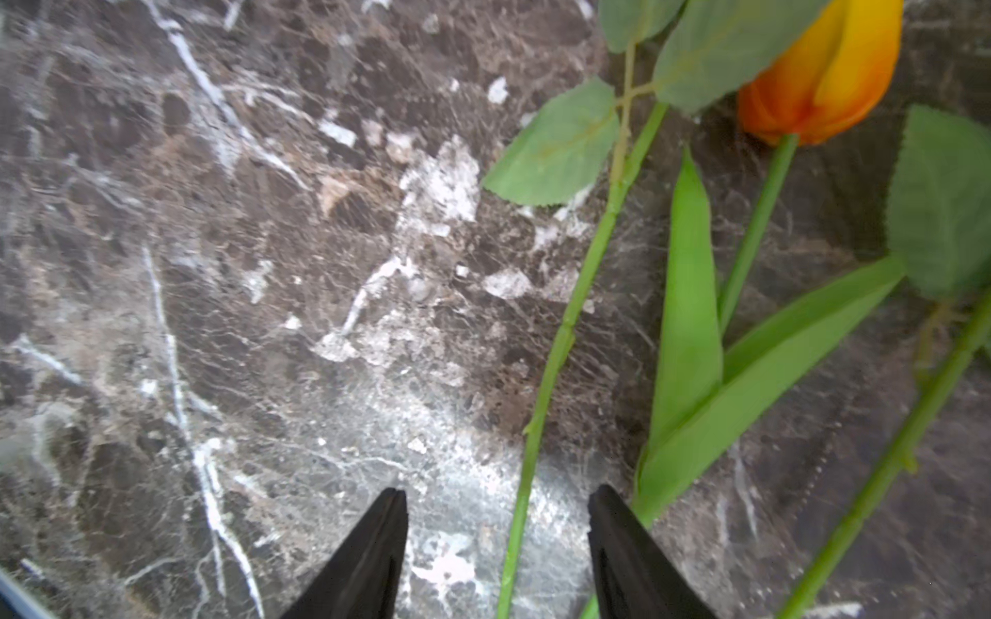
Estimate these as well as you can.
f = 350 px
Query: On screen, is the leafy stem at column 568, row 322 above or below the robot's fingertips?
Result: The leafy stem at column 568, row 322 appears above the robot's fingertips in the 2D image.
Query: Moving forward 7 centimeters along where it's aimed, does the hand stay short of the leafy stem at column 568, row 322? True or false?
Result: false
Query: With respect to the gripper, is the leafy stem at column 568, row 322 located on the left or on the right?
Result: For the leafy stem at column 568, row 322, it's right.
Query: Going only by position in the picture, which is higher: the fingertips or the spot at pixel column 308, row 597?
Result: In the picture, the fingertips appear higher than the spot at pixel column 308, row 597.
